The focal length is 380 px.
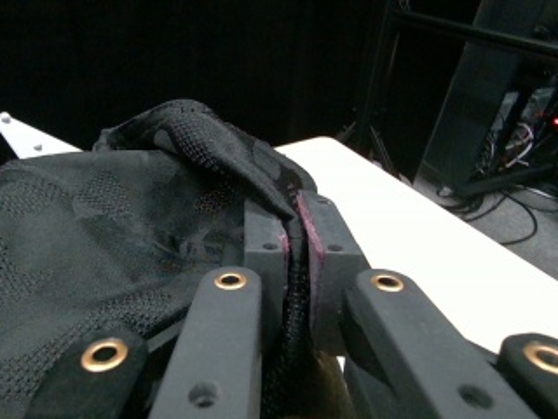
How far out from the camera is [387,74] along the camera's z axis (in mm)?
1530

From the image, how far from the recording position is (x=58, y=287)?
0.087m

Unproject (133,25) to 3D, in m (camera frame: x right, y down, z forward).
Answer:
(-0.392, -0.495, 0.980)

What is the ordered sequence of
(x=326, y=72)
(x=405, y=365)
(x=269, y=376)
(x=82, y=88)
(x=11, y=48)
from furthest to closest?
1. (x=326, y=72)
2. (x=82, y=88)
3. (x=11, y=48)
4. (x=269, y=376)
5. (x=405, y=365)

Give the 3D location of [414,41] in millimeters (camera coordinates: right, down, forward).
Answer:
(527, -661, 1509)

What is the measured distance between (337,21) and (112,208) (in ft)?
4.654

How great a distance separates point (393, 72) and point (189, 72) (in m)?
0.911

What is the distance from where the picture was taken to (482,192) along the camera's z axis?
1.894m

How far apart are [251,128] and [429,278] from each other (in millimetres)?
1031

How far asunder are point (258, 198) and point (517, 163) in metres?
2.159

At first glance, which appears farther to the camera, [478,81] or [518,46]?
[478,81]

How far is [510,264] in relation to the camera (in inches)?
18.94

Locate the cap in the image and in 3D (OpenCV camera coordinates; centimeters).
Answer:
(88, 254), at (-5.1, 1.2, 9.7)

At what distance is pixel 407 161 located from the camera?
1.825 meters

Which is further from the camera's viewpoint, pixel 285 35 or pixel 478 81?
pixel 478 81

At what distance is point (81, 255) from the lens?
9.5 centimetres

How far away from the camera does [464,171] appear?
1.714 m

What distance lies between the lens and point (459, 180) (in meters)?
1.752
